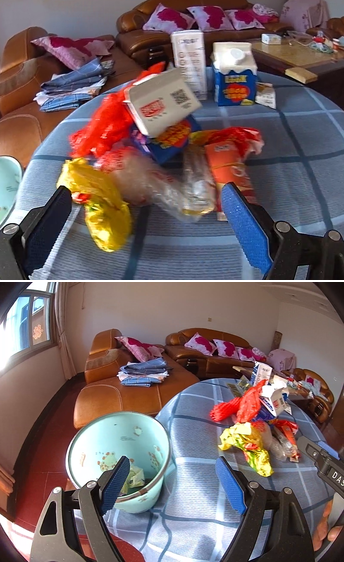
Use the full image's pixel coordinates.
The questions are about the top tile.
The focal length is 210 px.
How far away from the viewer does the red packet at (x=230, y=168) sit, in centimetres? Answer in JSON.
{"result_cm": 21.6}
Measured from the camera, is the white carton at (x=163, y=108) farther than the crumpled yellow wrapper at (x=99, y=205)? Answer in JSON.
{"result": true}
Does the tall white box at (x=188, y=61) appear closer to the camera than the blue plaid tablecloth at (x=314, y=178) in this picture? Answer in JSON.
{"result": false}
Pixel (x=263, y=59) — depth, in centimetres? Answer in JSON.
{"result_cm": 109.7}
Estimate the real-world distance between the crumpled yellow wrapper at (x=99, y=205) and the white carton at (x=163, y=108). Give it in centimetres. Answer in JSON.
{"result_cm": 11.8}
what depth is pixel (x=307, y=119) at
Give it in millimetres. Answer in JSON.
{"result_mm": 308}
